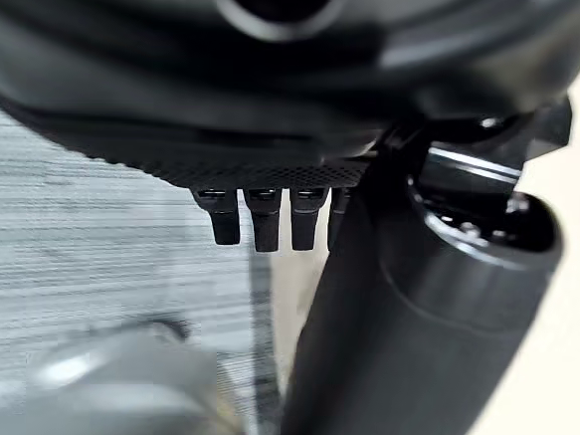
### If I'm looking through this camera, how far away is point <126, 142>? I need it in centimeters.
Approximately 6.9cm.

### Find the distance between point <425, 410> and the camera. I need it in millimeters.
Approximately 64mm.

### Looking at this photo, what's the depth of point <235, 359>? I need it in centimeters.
About 62.7cm from the camera.

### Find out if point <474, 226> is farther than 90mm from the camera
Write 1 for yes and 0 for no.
0

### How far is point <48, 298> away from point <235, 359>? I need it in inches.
roughly 14.6in

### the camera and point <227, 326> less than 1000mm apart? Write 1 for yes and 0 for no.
1

